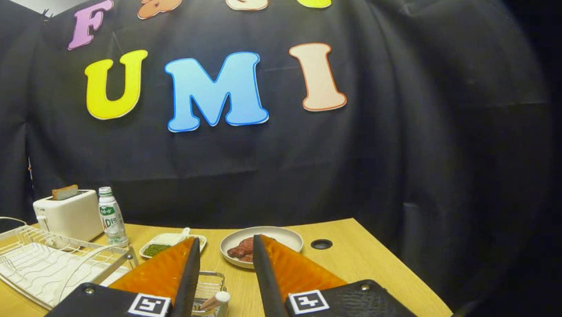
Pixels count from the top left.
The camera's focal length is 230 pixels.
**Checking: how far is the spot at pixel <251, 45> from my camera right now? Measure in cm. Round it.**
73 centimetres

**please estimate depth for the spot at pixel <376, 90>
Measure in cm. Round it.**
76 centimetres

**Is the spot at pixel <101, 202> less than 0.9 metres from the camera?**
yes

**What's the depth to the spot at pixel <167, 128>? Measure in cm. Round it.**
70 centimetres

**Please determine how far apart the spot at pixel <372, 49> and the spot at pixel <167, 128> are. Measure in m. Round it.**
0.85 metres

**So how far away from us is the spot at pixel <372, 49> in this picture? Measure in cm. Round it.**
74 centimetres

